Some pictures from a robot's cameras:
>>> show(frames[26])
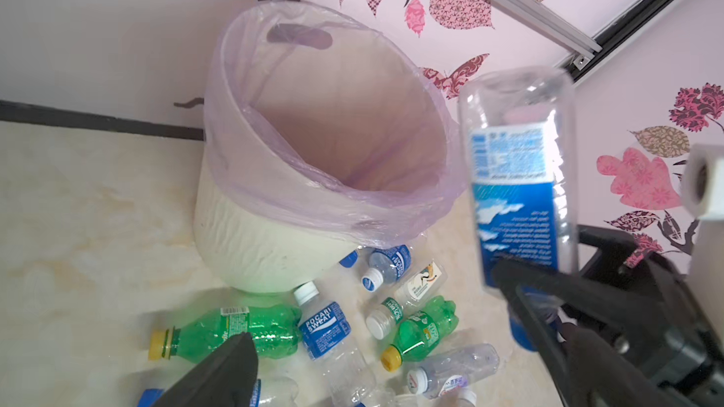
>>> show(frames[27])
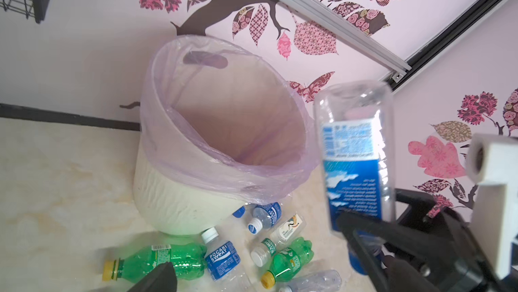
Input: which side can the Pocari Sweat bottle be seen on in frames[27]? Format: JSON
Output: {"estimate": "right"}
